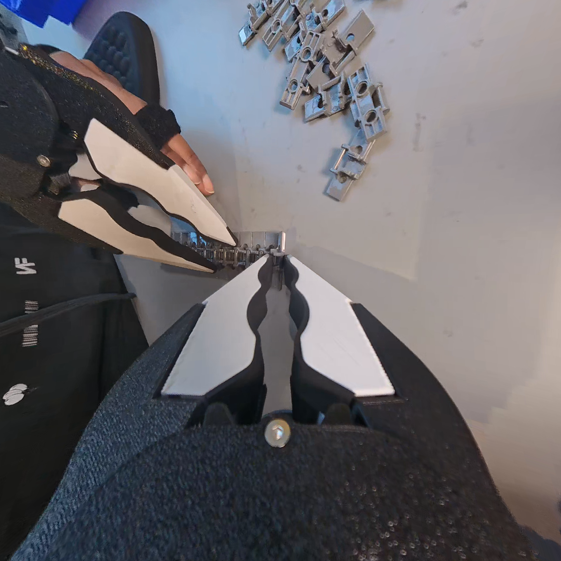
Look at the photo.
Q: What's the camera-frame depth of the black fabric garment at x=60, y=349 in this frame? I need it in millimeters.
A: 223 mm
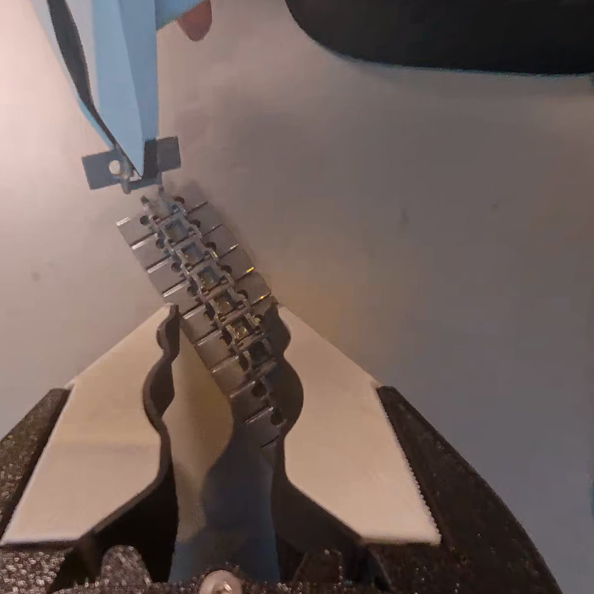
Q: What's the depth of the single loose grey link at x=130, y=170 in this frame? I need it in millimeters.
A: 143 mm
